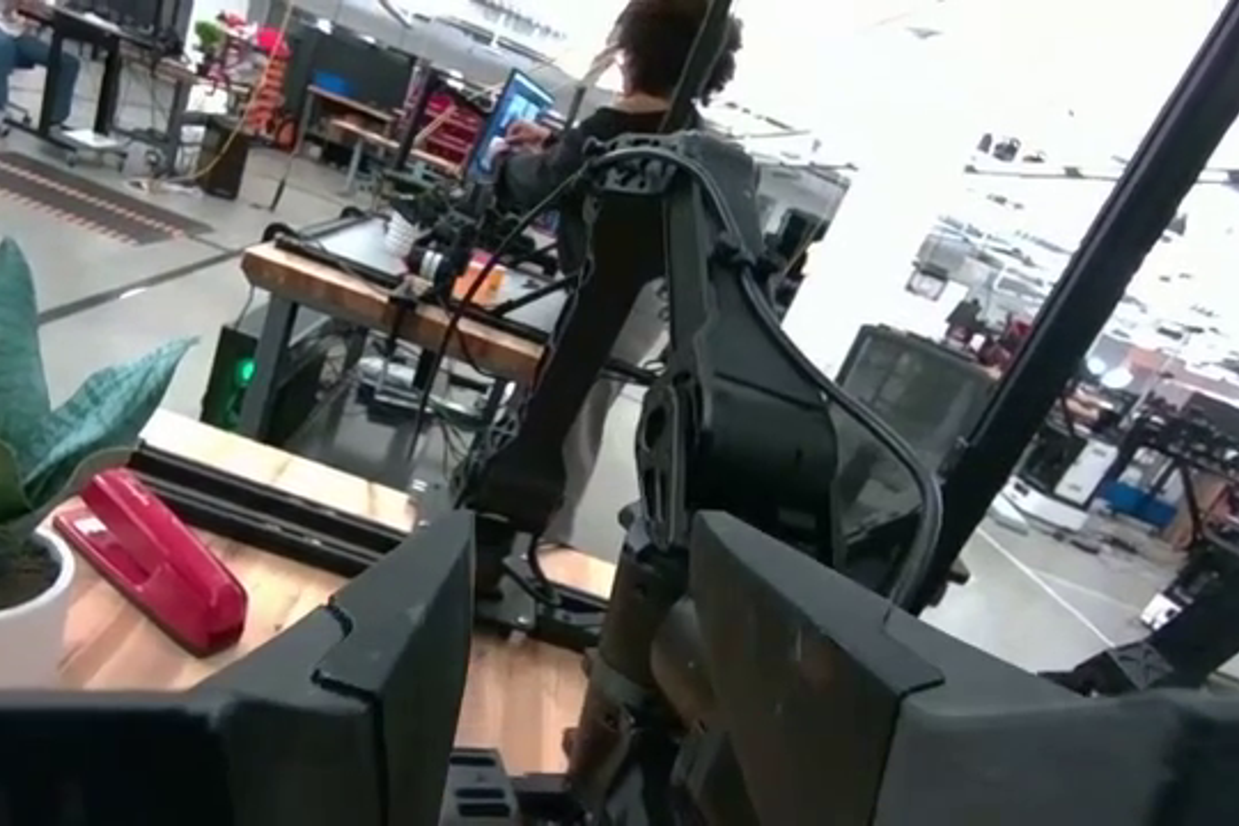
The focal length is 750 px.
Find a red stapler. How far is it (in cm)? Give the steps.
Location: (122, 531)
Endpoints: (128, 597), (192, 534)
Span in pixels = √((192 − 128)² + (597 − 534)²) = 90 px
Physical span ≈ 6.2 cm
Depth = focal length × physical span ÷ span in pixels = 750 × 6.2 ÷ 90 = 51.7 cm
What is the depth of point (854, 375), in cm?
238.1
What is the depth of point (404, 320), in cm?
166.8
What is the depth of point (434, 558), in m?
0.086
